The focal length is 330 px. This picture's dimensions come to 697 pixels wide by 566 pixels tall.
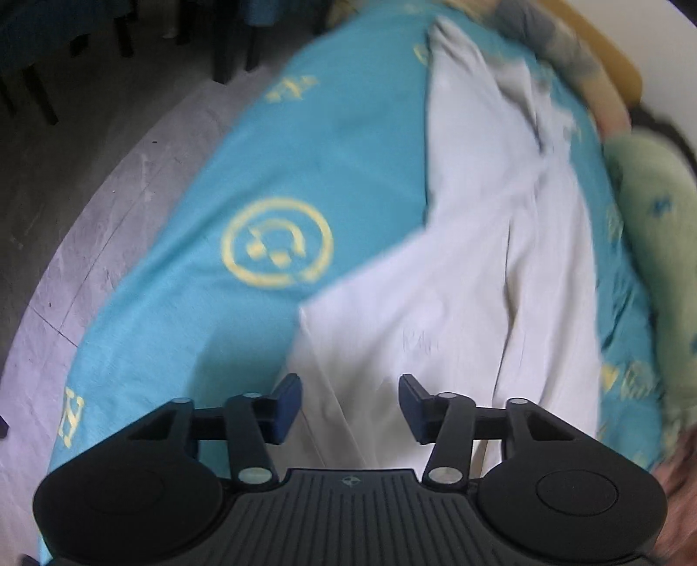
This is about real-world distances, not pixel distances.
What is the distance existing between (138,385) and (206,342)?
0.06 m

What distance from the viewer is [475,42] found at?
403mm

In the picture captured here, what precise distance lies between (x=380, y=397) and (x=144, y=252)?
1.880 feet

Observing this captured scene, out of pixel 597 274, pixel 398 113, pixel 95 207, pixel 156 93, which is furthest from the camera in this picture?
pixel 156 93

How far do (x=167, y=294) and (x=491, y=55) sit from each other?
1.974 feet

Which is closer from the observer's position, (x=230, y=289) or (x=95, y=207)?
(x=230, y=289)

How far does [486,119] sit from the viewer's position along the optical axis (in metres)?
0.32

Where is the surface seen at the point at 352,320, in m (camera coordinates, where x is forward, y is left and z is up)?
(0.209, -0.001, -0.012)

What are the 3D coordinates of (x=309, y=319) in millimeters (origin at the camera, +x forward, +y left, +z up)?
(201, 26, -10)

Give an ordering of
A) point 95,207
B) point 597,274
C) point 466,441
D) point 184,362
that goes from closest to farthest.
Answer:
point 466,441, point 184,362, point 597,274, point 95,207

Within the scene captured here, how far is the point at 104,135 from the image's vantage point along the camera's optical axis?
558 mm

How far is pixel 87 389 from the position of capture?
0.15 meters

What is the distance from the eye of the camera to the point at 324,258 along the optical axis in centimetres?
21.6

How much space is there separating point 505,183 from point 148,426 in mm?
341

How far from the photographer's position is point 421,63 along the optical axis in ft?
1.07

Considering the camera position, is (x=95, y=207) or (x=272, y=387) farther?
(x=95, y=207)

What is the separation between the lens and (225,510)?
0.05 meters

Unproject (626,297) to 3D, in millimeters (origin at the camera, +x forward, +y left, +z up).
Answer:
(351, -402, 8)

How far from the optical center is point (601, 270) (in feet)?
1.08

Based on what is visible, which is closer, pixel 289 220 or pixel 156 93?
pixel 289 220

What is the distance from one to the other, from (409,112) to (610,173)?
1.548 feet

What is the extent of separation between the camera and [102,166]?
54.4 cm

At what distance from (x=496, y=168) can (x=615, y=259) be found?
26.5 cm
